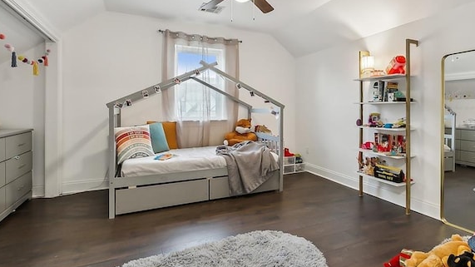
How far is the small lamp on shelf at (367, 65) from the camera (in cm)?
326.0
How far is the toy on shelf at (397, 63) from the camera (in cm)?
287.7
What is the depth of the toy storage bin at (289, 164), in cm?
448.0
